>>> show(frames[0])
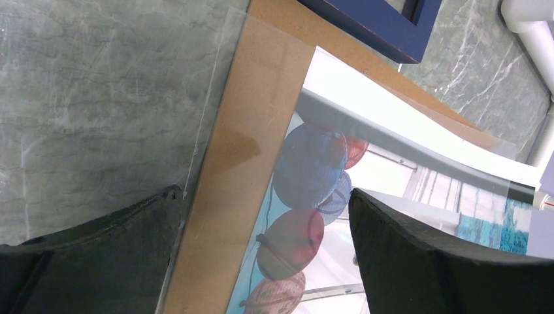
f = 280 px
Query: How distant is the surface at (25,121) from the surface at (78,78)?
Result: 2.5 cm
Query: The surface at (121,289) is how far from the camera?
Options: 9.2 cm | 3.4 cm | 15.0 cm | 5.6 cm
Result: 9.2 cm
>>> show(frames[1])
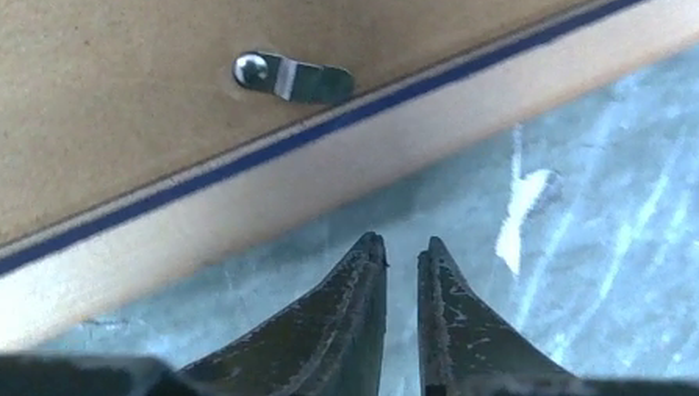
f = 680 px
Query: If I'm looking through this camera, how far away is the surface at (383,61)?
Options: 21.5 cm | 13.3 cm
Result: 13.3 cm
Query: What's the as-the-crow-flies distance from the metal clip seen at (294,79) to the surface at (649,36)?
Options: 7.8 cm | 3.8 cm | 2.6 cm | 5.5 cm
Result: 7.8 cm
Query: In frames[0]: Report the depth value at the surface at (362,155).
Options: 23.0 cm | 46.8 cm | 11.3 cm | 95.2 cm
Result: 23.0 cm
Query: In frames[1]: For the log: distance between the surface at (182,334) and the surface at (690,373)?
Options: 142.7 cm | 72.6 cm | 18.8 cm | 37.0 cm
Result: 18.8 cm
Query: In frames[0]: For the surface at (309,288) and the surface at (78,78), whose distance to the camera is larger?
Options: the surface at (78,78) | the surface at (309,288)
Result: the surface at (309,288)
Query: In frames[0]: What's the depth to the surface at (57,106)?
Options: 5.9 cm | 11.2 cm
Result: 11.2 cm
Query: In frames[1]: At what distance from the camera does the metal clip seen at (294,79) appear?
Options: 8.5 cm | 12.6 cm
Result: 12.6 cm
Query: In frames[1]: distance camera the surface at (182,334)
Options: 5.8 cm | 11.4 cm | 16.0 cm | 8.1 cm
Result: 16.0 cm
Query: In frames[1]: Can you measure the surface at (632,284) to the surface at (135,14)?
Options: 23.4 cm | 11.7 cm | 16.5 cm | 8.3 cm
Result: 16.5 cm
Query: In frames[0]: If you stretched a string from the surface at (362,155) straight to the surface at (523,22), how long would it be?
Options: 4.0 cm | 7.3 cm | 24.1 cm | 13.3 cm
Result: 24.1 cm
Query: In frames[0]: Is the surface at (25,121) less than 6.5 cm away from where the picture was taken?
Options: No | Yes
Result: No
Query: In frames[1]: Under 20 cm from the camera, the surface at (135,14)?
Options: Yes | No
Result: Yes
